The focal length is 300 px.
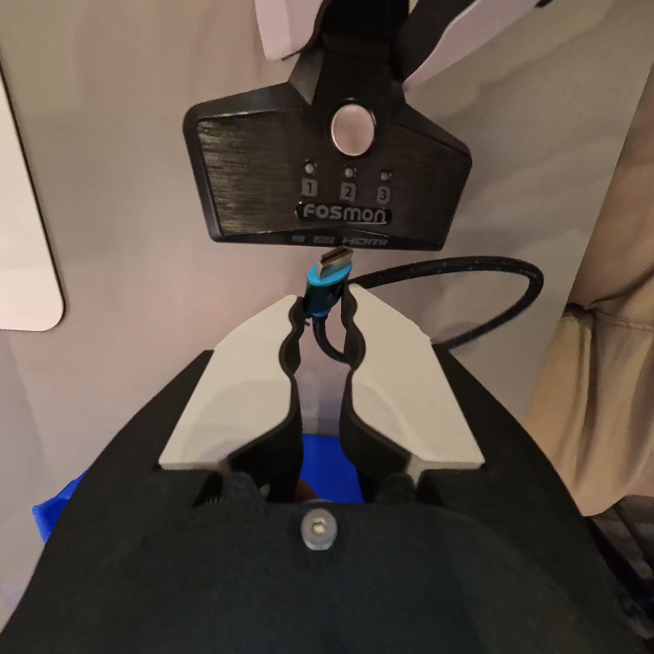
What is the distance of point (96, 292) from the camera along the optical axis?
0.823 ft

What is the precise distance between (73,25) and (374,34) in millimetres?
222

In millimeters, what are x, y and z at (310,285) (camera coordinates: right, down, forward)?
(-6, -16, 119)

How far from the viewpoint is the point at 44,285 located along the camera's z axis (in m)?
0.246

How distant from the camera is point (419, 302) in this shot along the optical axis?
24.2cm

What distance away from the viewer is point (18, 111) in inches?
7.99

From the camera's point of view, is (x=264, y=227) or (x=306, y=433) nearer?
(x=264, y=227)

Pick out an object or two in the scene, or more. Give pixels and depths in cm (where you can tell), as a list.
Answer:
- pale grey-beige tabletop [116,151]: 21.0 cm
- tan cloth [606,347]: 28.3 cm
- blue plug housing [326,288]: 11.9 cm
- black braided HDMI cable [469,269]
- black HDMI switch [328,175]: 9.8 cm

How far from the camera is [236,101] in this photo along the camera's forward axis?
86mm

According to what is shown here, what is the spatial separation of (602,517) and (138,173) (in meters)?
1.832

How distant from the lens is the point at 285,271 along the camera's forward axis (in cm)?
23.7

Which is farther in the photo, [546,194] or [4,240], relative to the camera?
[4,240]

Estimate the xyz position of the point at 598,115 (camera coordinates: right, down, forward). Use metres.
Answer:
(0.171, -0.134, 0.191)

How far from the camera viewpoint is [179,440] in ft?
0.219

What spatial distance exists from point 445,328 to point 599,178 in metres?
0.140

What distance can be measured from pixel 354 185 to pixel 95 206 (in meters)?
0.227

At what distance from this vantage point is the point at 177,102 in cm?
19.7

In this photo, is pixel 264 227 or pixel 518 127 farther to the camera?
pixel 518 127
